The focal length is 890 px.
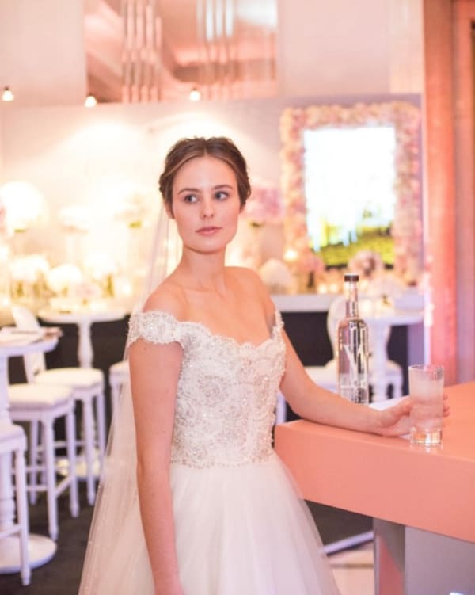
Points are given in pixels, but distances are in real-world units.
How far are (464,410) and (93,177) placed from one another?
169 inches

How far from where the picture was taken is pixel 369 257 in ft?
18.1

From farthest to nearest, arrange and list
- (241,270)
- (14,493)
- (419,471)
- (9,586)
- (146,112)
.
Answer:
(146,112), (14,493), (9,586), (241,270), (419,471)

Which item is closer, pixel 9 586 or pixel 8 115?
pixel 9 586

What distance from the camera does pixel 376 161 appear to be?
5.58 meters

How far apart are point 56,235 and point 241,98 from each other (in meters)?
1.52

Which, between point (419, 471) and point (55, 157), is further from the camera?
point (55, 157)

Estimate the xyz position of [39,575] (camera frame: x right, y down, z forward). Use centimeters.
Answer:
(-80, 112, 360)

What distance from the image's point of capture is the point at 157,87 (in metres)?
6.08

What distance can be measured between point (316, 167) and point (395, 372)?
148 centimetres

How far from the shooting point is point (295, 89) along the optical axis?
605 cm

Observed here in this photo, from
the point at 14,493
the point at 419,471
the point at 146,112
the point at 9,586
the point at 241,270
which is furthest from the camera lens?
the point at 146,112

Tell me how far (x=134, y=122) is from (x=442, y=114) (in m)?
2.05

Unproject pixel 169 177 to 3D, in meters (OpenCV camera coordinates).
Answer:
(-0.14, -0.24, 1.78)

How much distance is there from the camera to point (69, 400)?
4.43 meters

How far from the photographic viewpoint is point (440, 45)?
19.6 feet

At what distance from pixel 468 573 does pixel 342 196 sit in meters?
4.05

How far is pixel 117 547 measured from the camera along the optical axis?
5.93ft

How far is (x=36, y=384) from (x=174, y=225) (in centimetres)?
228

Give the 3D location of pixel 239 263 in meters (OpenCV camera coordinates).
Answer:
(0.01, -0.21, 5.58)

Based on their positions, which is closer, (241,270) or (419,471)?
(419,471)

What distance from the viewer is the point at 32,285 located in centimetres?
570

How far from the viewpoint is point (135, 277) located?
5.80m
